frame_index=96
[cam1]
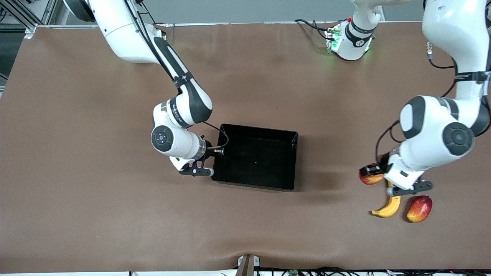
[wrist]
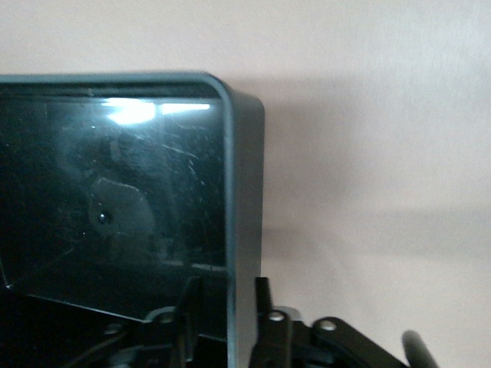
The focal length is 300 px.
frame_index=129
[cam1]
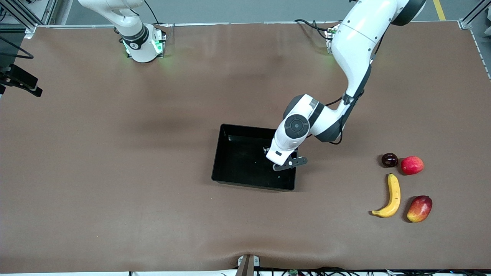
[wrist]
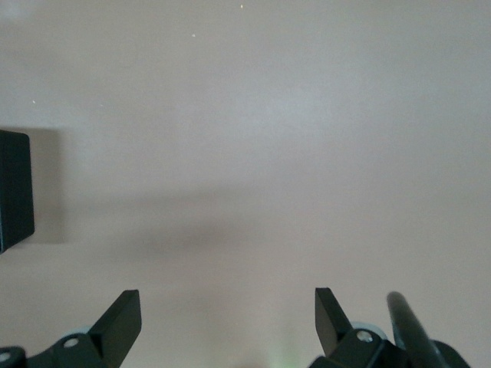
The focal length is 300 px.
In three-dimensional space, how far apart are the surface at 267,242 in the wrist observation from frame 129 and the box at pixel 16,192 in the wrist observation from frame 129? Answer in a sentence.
Going straight from the surface at 267,242 in the wrist observation from frame 129 to the box at pixel 16,192 in the wrist observation from frame 129 covers 523 mm.
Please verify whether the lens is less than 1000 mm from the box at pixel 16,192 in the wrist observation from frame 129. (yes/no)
Yes
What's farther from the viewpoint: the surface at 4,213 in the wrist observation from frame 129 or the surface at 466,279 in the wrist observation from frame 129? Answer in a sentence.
Measured from the camera, the farther of the surface at 4,213 in the wrist observation from frame 129 and the surface at 466,279 in the wrist observation from frame 129 is the surface at 466,279 in the wrist observation from frame 129.
